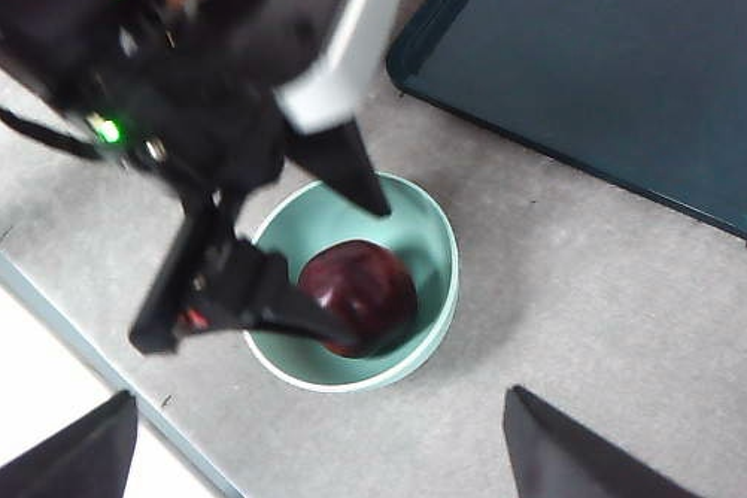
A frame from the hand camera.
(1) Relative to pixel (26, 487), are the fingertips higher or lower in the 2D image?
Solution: Higher
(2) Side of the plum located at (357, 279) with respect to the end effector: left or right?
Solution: Right
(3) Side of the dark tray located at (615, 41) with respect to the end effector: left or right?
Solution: Right
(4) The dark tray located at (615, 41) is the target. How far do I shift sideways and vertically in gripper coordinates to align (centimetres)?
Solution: Right: 17.0 centimetres, up: 4.3 centimetres
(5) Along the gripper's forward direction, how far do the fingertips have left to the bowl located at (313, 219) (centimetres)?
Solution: Around 26.1 centimetres
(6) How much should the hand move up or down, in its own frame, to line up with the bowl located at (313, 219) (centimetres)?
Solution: Down: 5.2 centimetres
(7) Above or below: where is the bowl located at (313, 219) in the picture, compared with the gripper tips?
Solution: Above
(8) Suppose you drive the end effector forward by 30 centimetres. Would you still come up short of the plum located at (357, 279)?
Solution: No
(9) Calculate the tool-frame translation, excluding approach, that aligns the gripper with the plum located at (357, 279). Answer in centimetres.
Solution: Right: 1.8 centimetres, down: 6.3 centimetres
